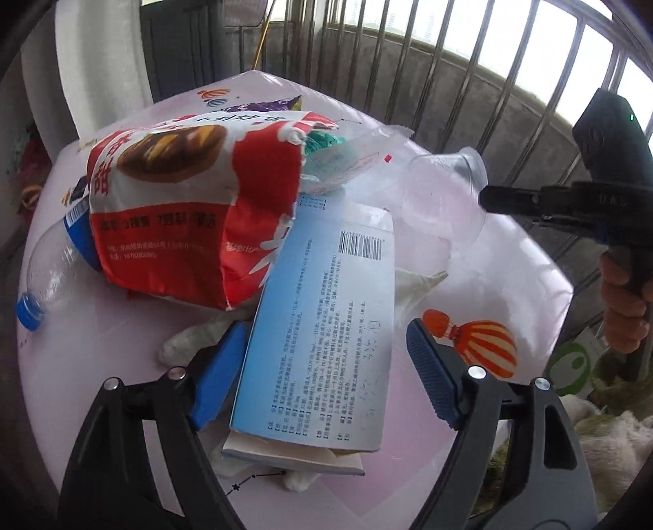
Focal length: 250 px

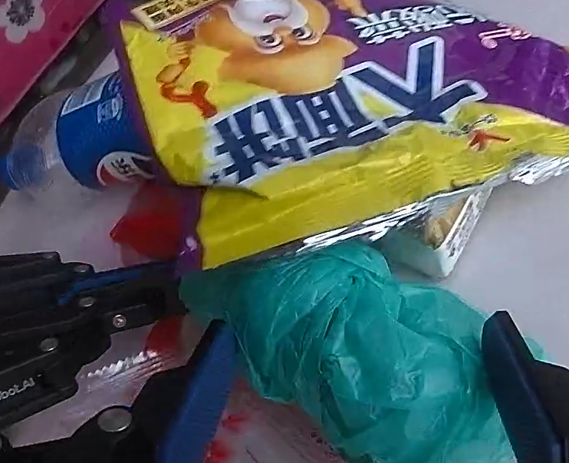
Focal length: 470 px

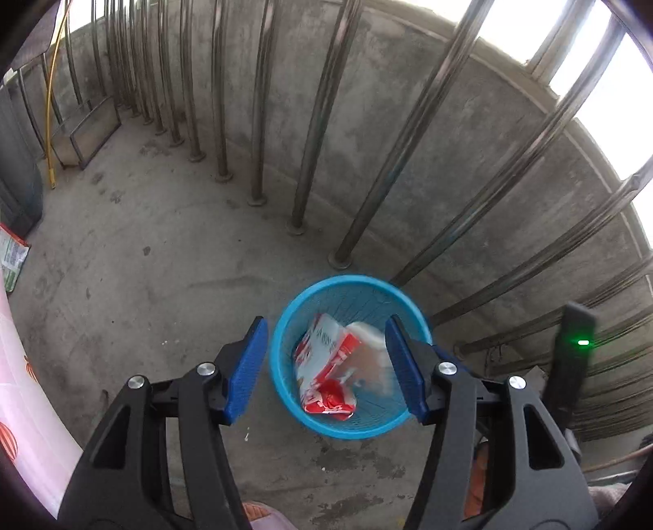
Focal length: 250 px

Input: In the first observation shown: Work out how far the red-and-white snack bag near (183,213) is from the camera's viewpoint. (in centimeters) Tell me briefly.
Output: About 8.5cm.
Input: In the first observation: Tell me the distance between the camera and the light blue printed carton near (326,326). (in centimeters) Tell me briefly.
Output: Somewhere near 11.3cm.
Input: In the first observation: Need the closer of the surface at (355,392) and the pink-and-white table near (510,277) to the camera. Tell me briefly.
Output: The surface at (355,392), I think.
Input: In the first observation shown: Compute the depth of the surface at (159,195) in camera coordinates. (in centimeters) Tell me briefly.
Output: 8.2cm.
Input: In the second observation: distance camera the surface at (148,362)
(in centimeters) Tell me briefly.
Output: 19.1cm.
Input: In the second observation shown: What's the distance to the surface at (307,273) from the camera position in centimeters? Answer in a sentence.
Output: That's 11.3cm.
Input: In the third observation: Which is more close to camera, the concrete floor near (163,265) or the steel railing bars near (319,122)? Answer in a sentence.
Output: The steel railing bars is nearer.
